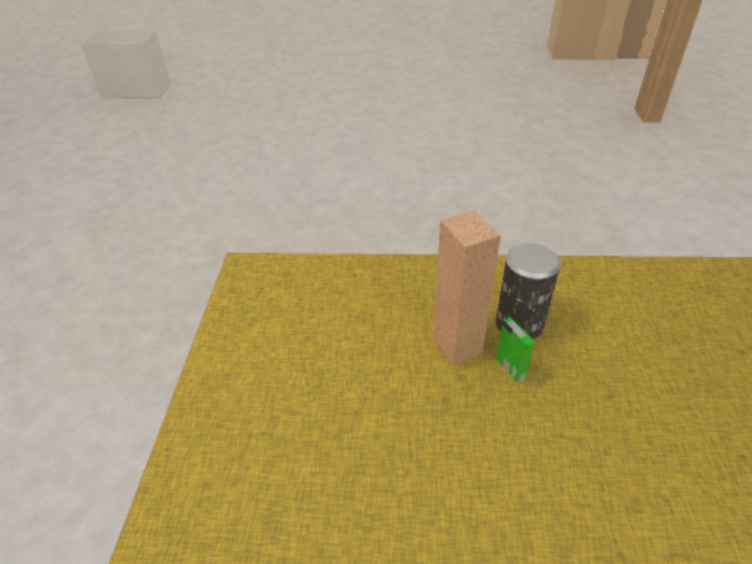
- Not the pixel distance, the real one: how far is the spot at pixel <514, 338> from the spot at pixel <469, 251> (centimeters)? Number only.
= 14.1
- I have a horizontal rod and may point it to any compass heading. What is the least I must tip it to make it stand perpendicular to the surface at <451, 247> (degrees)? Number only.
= 0
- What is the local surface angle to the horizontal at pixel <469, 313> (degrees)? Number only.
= 90
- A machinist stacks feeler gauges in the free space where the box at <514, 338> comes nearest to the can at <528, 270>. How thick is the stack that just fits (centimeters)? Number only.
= 3.0
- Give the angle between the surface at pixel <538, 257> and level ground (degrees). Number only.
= 0
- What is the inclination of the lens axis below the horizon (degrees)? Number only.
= 43
